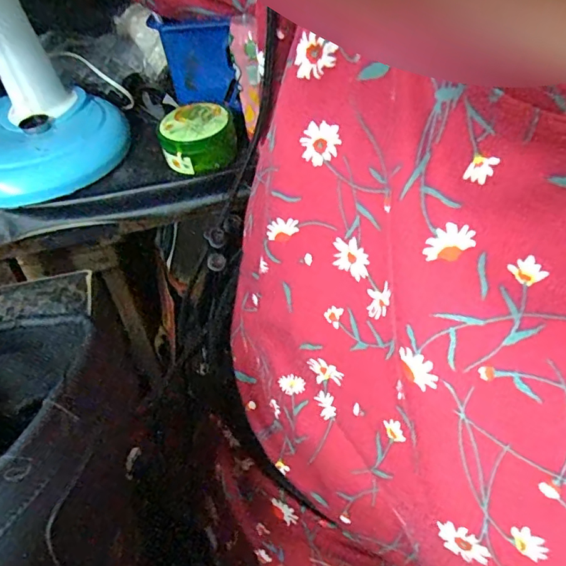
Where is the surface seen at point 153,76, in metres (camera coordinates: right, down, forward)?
(-0.218, -0.346, 0.803)

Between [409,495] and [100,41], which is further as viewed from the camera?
[100,41]

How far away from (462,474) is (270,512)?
156 mm

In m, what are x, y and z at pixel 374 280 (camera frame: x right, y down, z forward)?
(0.041, -0.001, 0.213)

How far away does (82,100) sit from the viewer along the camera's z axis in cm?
72.4

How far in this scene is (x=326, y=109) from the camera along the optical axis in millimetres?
208

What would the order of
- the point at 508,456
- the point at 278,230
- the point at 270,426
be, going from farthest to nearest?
the point at 270,426 → the point at 278,230 → the point at 508,456

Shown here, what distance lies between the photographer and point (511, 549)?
0.175m

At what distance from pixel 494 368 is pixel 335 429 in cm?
10.7

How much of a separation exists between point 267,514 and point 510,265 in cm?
22.3

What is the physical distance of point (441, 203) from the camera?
172 millimetres

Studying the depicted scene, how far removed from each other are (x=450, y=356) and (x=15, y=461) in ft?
0.542

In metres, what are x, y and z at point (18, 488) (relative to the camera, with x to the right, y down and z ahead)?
(-0.098, 0.077, 0.178)

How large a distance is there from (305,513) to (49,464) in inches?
6.17

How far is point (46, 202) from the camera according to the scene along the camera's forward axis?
0.633 m

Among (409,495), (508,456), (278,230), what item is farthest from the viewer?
(278,230)

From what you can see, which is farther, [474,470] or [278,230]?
[278,230]

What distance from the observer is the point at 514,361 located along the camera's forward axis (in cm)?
16.8

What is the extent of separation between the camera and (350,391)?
0.774 ft

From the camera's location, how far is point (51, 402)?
0.621 feet

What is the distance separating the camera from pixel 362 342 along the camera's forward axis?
0.226m

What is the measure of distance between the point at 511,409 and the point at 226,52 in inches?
24.49

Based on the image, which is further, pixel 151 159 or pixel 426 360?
pixel 151 159
